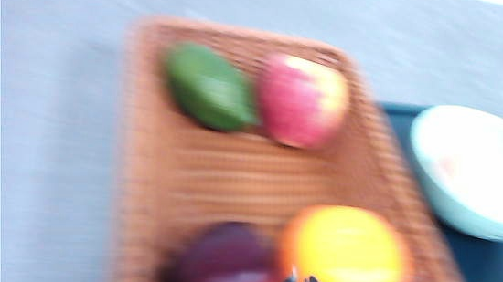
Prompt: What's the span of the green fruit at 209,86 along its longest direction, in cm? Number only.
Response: 9.2

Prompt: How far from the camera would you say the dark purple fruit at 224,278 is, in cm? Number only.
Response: 21.8

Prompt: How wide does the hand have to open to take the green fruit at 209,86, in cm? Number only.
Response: 5.5

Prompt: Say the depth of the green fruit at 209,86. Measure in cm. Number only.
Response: 32.8

